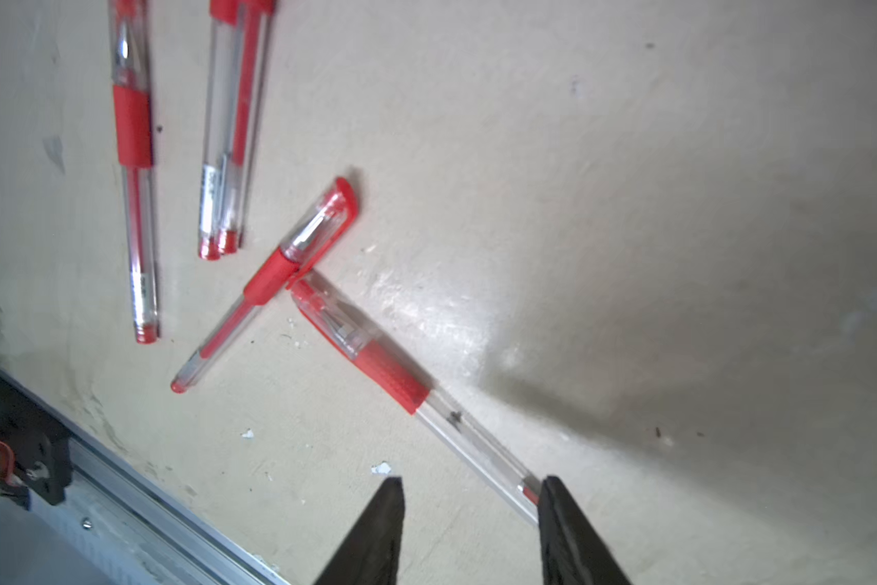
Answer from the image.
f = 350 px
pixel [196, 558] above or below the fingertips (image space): Below.
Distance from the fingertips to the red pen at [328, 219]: 97 millimeters.
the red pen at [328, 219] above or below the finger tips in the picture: Above.
